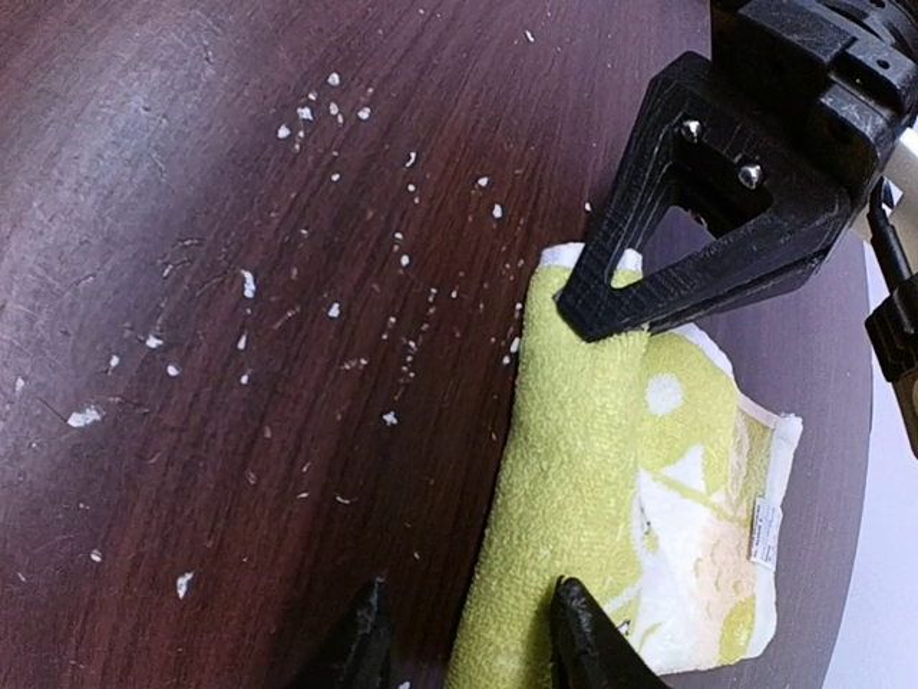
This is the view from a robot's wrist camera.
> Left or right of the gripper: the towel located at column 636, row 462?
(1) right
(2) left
(1)
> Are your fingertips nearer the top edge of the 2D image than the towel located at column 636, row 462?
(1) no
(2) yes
(1)
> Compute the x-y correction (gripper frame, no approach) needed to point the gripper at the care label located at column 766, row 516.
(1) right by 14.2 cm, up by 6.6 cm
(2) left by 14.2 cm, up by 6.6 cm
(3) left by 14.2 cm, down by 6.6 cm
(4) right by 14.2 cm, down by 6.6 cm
(4)
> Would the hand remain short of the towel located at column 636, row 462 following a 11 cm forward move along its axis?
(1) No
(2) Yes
(1)
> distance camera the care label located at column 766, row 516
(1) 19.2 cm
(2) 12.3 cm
(1)
